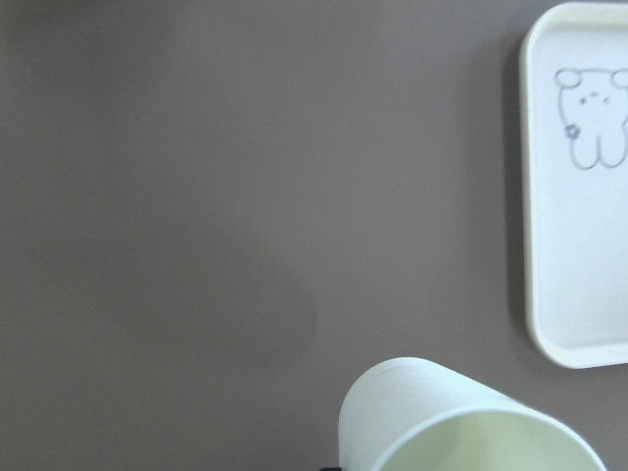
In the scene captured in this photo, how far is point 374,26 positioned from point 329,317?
0.175 metres

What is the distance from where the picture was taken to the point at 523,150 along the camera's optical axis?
304mm

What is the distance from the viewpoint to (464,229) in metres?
0.297

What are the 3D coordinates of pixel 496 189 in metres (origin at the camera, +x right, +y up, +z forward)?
(0.113, 0.028, 0.301)

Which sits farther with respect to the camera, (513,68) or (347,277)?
(513,68)

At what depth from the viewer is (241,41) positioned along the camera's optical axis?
27.5 centimetres

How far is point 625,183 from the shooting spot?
12.48 inches

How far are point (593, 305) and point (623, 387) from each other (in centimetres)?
5.9

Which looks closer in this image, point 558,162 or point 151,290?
point 151,290

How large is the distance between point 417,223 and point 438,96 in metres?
0.079

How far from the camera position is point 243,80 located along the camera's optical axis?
275 millimetres

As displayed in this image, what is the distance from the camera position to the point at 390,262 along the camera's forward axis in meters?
0.289

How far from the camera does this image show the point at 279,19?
279mm

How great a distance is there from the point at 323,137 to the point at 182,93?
8.3cm

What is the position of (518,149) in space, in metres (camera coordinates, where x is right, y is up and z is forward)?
(0.128, 0.054, 0.304)

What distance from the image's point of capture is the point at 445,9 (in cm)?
29.7

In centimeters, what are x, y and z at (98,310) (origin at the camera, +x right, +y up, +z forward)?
(-11.6, -4.0, 26.0)

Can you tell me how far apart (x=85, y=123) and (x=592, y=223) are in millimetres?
311

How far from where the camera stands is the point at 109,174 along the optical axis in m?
0.262

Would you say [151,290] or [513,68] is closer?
[151,290]

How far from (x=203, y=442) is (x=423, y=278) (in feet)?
0.519
